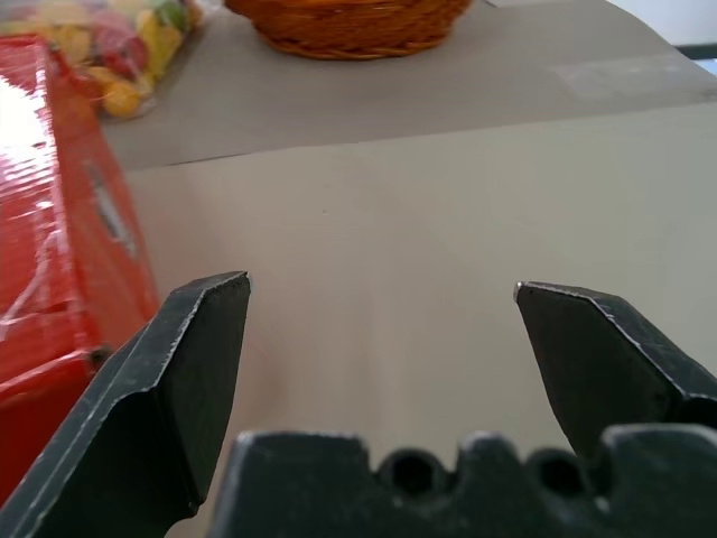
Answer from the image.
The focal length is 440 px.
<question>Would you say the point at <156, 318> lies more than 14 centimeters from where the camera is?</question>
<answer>Nope</answer>
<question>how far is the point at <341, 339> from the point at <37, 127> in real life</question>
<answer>13.4 centimeters</answer>
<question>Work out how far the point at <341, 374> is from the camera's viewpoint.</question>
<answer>16.9 centimeters</answer>
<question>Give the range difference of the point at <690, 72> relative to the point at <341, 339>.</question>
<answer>15.2 centimeters</answer>
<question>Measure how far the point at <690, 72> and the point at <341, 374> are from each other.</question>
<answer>35.7 centimeters</answer>
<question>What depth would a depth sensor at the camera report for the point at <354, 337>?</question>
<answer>18.0 centimeters</answer>
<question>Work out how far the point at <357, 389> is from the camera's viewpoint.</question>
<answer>16.5 centimeters</answer>
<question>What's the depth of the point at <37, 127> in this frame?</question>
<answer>15.4 centimeters</answer>
